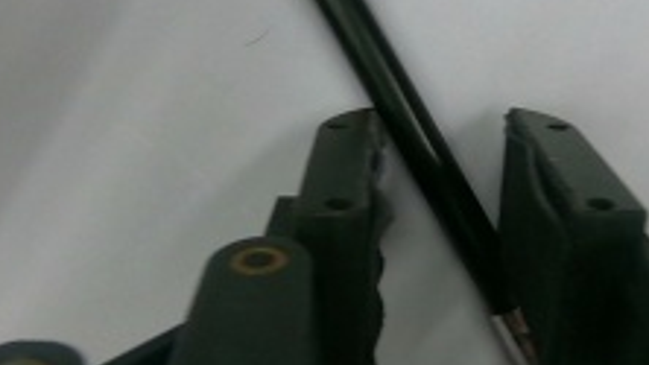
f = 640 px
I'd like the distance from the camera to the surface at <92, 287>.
11.5 cm.
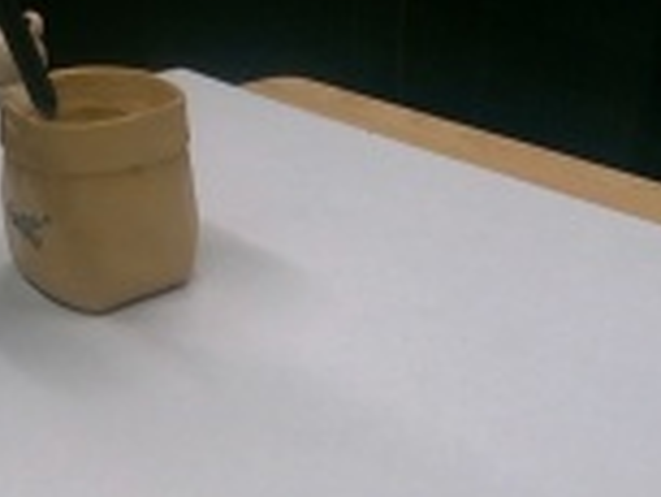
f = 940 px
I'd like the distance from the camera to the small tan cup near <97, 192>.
33.7 cm.
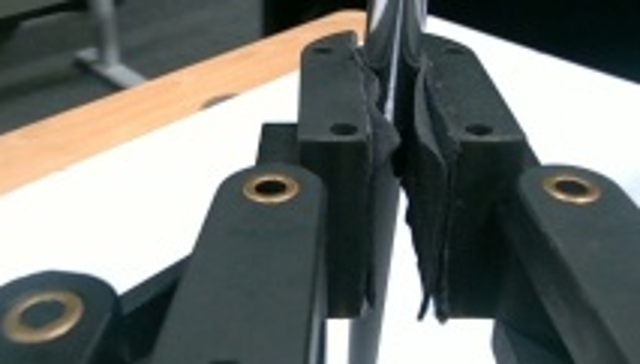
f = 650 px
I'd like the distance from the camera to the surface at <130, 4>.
241.2 cm.
